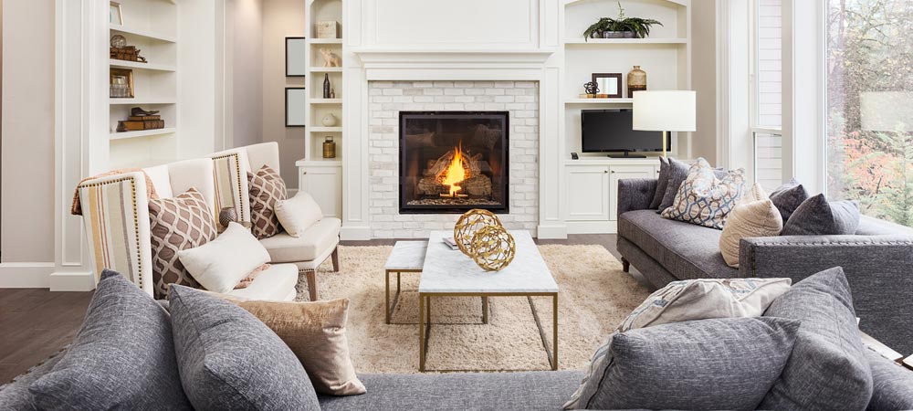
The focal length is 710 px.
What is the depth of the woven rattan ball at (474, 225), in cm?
372.1
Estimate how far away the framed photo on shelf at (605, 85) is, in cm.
713.3
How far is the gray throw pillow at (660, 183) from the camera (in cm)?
510.2
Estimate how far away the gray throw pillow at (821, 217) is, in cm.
305.5
